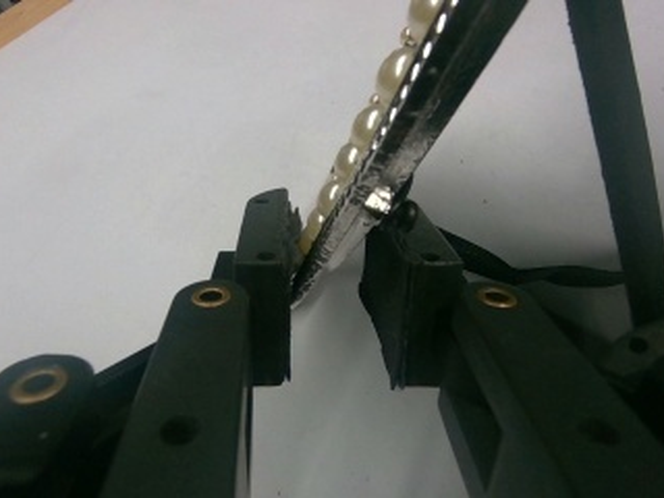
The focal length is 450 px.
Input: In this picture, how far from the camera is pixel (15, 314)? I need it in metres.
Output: Approximately 0.162 m.
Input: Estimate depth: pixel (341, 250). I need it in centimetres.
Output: Approximately 9.5 cm.
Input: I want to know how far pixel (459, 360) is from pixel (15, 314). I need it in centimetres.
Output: Approximately 16.3 cm.
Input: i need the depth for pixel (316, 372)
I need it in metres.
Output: Approximately 0.143 m.
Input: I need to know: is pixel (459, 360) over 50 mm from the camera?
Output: Yes.
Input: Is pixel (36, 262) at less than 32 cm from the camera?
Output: Yes.
